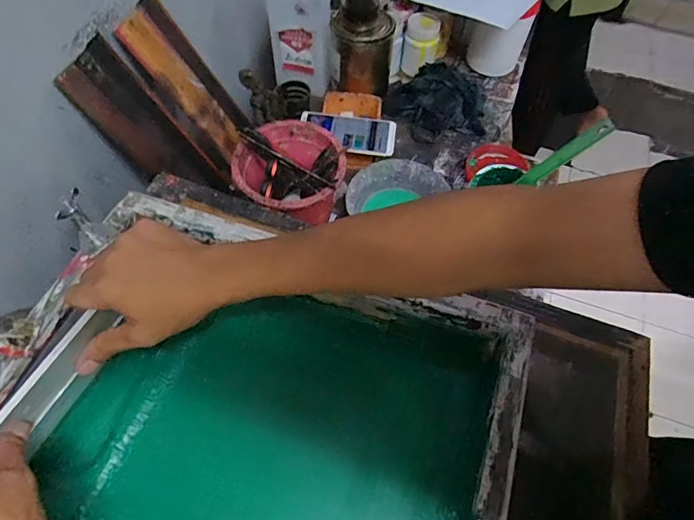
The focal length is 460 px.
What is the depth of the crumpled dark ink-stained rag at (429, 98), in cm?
82.5
